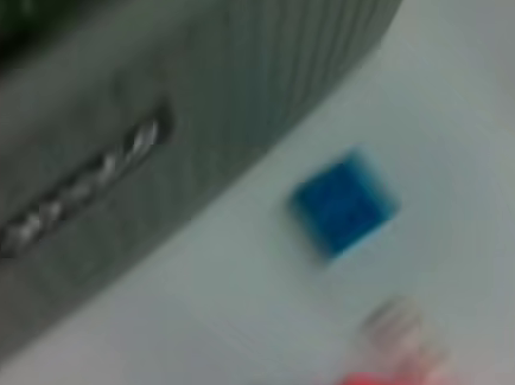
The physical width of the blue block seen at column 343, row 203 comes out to 36 millimetres.
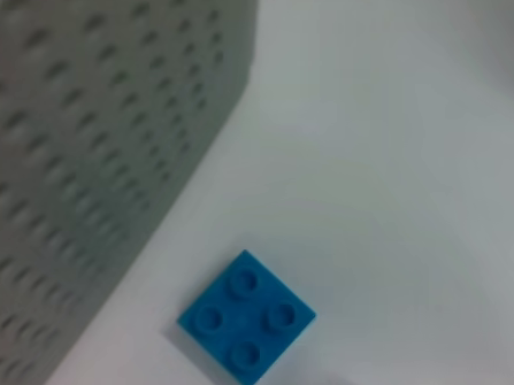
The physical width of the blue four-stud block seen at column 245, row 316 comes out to 31 millimetres.
